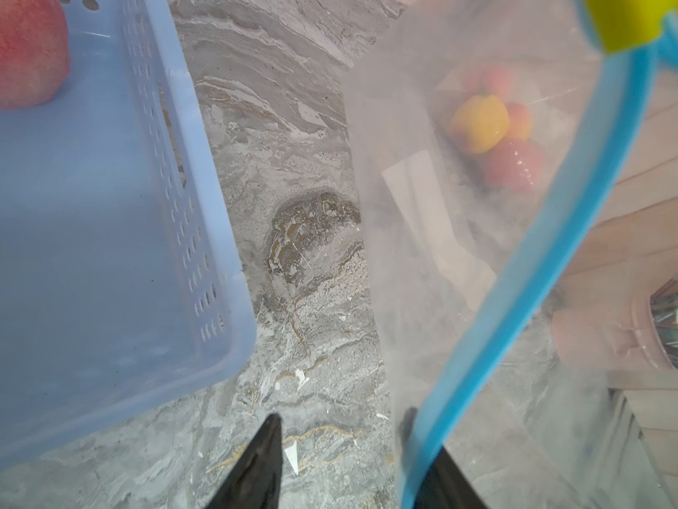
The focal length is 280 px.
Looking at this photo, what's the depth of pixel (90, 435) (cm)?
~15.1 cm
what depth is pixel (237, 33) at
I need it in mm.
~283 mm
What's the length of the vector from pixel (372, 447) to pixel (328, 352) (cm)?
~8.1 cm
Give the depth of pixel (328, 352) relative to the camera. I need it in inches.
~9.2 in
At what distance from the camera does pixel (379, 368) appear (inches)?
~10.0 in
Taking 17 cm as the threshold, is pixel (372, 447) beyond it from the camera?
Yes
